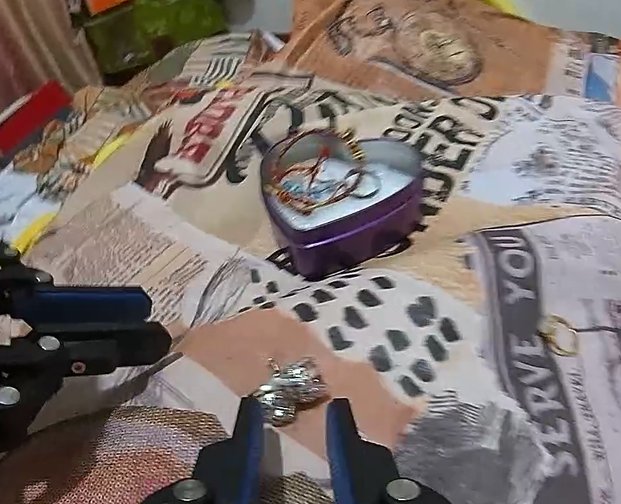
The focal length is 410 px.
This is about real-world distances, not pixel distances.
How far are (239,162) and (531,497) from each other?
29.1cm

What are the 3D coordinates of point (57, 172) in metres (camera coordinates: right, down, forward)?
(-0.493, -0.175, 0.692)

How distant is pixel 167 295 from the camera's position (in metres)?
0.220

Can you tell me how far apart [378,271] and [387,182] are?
0.077 metres

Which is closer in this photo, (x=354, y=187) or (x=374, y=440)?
(x=374, y=440)

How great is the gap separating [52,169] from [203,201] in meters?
0.619

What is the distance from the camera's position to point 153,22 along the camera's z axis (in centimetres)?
128.9

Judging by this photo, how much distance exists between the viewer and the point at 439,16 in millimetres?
519

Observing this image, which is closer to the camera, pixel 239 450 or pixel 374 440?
pixel 239 450

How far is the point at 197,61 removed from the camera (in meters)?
0.992

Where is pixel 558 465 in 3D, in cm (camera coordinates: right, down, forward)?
(8.7, 6.9, 10.7)

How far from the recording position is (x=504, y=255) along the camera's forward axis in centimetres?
17.4

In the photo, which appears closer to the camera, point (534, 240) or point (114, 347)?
point (114, 347)

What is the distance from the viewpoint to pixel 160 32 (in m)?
1.330

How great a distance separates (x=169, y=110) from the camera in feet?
1.242

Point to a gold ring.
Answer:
(561, 335)

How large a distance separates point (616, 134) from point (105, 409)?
0.447 meters

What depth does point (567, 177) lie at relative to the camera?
24.0cm
